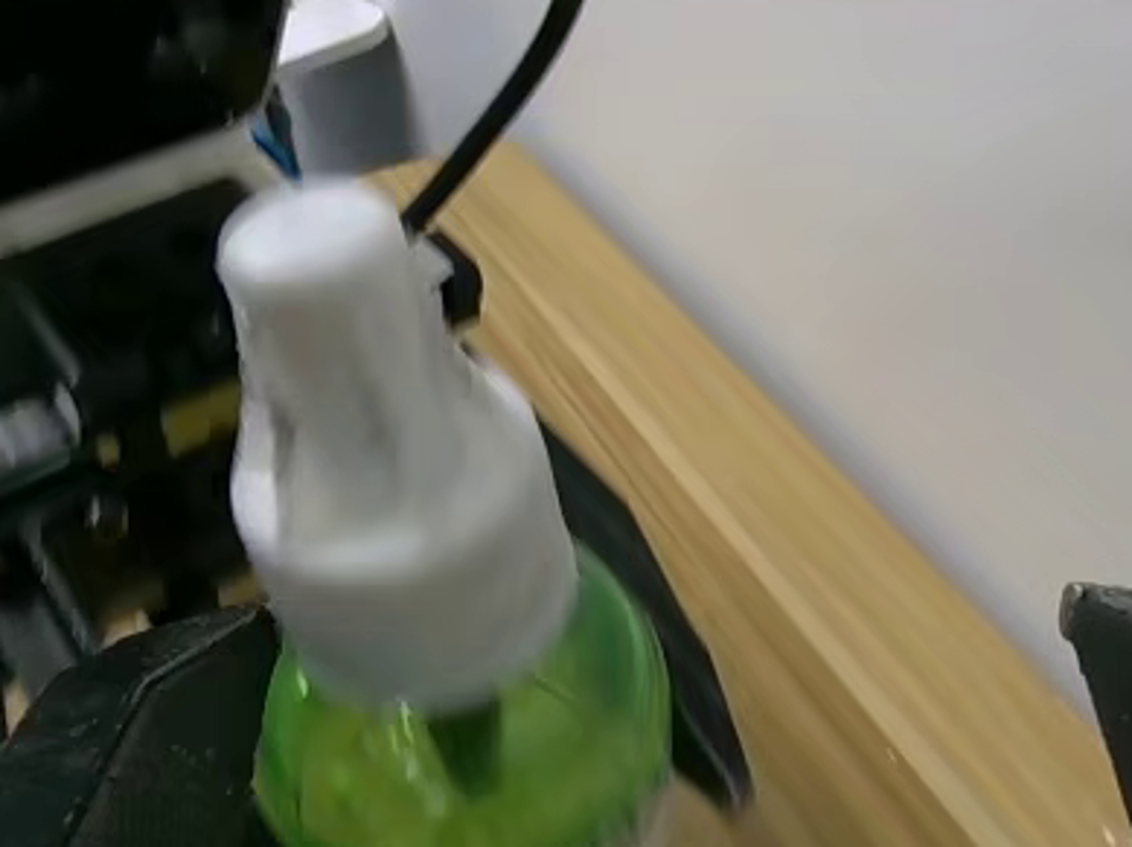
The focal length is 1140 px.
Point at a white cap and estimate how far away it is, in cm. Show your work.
Pixel: (397, 516)
Edge pixels: (235, 492), (522, 396)
Size in the image = √((522 − 235)² + (492 − 396)²) = 303 px
Physical size ≈ 2.7 cm
Distance = focal length × physical size / size in the image = 1140 × 2.7 / 303 = 10.2 cm
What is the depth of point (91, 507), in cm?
15.1
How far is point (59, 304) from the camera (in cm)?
13.8
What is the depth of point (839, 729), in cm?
35.8
